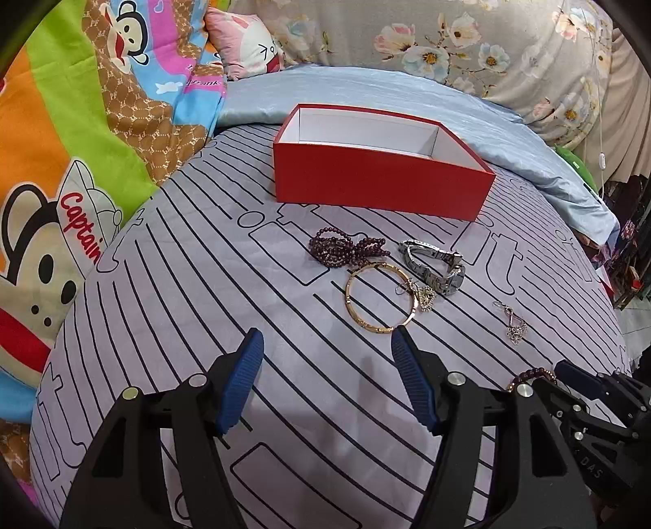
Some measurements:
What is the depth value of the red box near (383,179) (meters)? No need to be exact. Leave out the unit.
0.22
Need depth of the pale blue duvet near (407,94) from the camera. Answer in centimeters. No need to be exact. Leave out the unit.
64
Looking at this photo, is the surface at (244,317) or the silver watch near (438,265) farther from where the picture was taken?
silver watch near (438,265)
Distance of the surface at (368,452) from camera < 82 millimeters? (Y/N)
N
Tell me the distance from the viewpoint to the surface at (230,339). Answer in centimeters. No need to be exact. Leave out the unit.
15
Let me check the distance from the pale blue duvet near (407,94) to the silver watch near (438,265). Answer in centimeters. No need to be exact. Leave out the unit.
72
